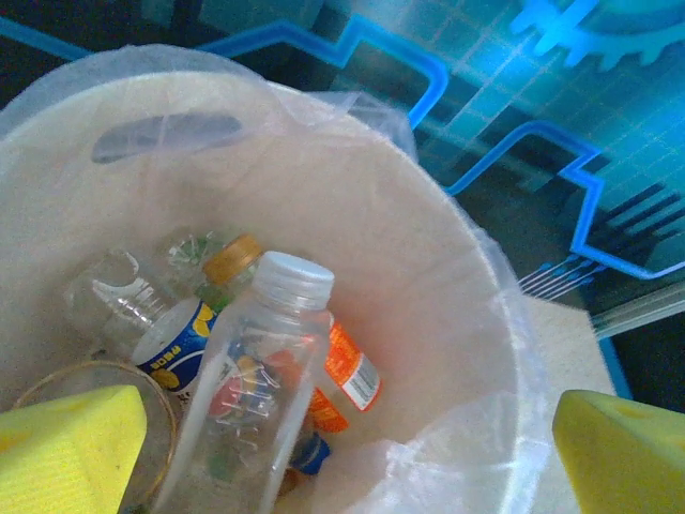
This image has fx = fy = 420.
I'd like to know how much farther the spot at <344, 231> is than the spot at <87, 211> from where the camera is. 9.2cm
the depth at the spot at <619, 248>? 66.0cm
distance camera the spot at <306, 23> 35.4cm
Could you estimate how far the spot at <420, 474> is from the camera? 19.1cm
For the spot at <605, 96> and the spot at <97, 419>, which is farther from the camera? the spot at <605, 96>
